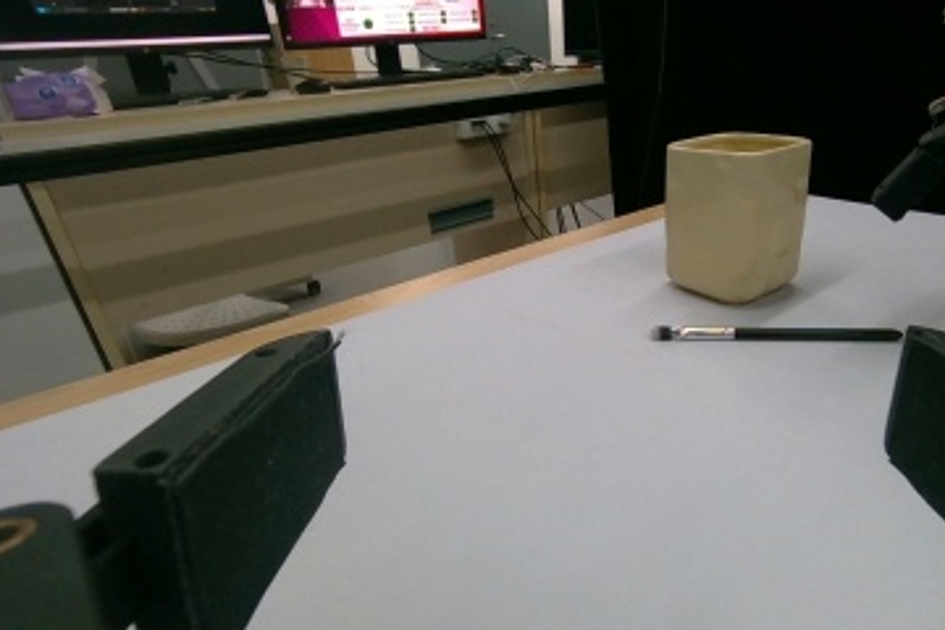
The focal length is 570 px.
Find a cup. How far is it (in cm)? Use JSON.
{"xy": [736, 213], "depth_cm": 38.2}
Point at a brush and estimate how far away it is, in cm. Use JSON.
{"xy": [780, 337], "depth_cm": 36.5}
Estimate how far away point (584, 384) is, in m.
0.33
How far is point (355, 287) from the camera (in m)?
2.22
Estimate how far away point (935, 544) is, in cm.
21.1
